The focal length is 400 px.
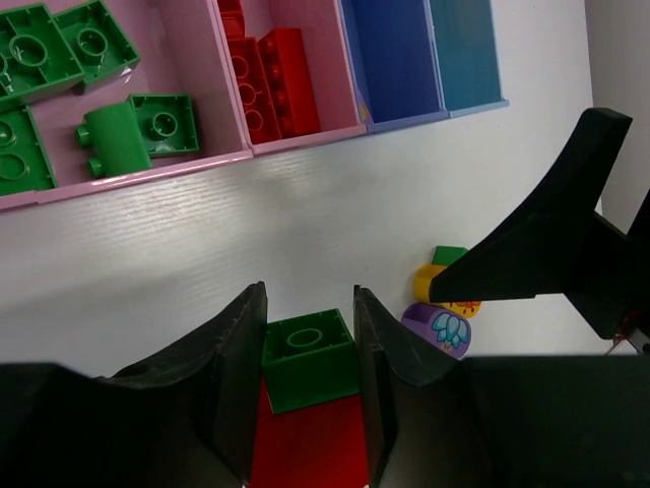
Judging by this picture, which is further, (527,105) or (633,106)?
(633,106)

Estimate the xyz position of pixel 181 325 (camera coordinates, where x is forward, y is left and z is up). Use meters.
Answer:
(0.250, 0.093, -0.051)

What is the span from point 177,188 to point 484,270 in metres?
0.186

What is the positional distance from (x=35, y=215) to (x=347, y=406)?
18.8cm

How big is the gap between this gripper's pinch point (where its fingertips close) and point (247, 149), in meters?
0.085

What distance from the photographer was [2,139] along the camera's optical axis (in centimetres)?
18.5

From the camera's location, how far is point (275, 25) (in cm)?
26.9

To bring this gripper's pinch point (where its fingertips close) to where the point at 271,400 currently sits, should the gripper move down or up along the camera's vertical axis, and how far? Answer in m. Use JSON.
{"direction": "down", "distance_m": 0.032}

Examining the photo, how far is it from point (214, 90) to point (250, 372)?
0.494 feet

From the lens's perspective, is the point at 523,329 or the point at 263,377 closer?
the point at 263,377

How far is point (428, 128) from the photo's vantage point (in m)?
0.367

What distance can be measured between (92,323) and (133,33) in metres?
0.166

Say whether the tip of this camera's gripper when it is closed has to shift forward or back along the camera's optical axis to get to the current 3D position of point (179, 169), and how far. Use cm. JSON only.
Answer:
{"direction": "forward", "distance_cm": 2.4}

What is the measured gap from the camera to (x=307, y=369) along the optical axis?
0.421 feet

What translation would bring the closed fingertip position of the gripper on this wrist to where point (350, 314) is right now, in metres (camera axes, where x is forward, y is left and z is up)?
(0.177, -0.025, -0.039)

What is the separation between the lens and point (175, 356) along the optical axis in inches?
3.22

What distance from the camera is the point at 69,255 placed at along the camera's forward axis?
0.215m

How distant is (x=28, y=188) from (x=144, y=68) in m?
0.091

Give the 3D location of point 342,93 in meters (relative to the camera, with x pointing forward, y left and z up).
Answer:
(0.237, -0.008, 0.090)

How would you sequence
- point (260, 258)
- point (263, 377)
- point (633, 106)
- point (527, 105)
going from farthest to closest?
point (633, 106) → point (527, 105) → point (260, 258) → point (263, 377)

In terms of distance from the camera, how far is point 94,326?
223mm

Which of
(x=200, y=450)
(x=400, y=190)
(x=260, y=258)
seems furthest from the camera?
(x=400, y=190)

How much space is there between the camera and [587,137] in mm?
184

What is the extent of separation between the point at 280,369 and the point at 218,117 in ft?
0.459

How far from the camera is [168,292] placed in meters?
0.244

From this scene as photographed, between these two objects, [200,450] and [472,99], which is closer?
[200,450]

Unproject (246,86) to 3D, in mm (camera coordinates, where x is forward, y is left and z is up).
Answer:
(243, 51, 96)
